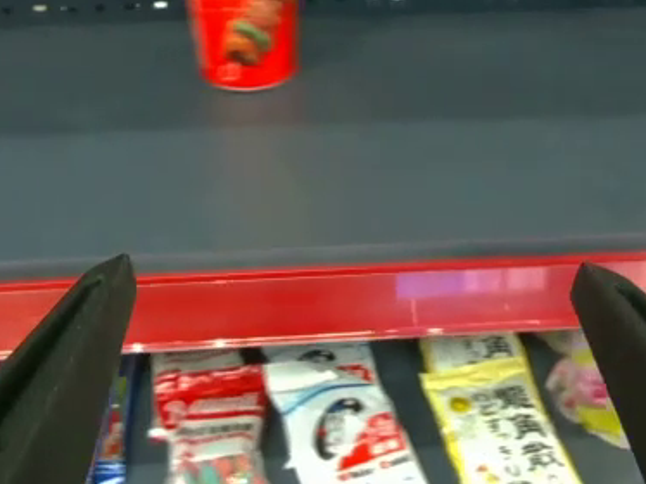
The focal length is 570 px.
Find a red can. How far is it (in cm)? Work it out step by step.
Position in the image: (240, 11)
Opposite edges: (194, 36), (296, 36)
Apparent size = 296 - 194 = 102 px
Physical size ~ 6.5 cm
Distance from the camera = focal length * physical size / apparent size = 570 * 6.5 / 102 = 36.3 cm
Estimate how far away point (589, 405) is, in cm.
62.0
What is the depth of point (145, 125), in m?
0.352
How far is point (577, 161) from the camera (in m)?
0.326
